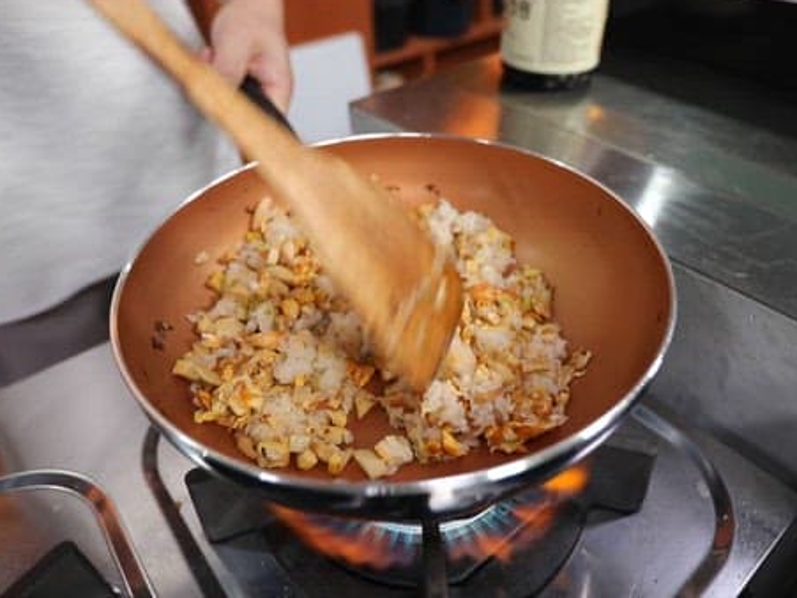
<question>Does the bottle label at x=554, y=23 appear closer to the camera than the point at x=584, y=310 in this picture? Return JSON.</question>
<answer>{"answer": false}</answer>
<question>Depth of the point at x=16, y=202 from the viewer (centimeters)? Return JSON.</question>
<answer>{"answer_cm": 53.4}</answer>
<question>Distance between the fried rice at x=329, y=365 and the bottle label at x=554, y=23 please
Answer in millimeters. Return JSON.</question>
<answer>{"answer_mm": 331}</answer>
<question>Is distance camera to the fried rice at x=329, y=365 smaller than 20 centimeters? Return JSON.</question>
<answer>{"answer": false}</answer>
